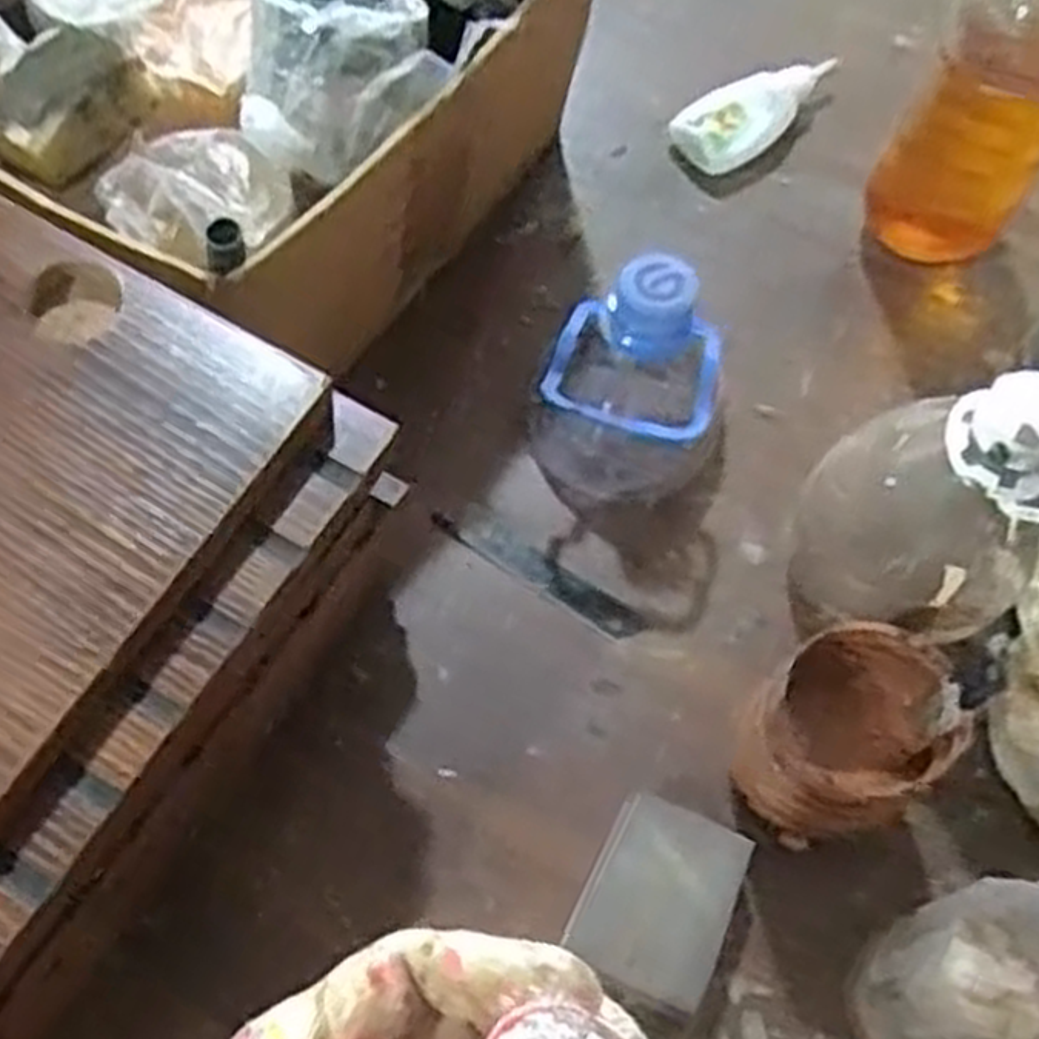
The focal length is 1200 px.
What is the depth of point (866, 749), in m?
0.421
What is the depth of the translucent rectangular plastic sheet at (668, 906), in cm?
45.5
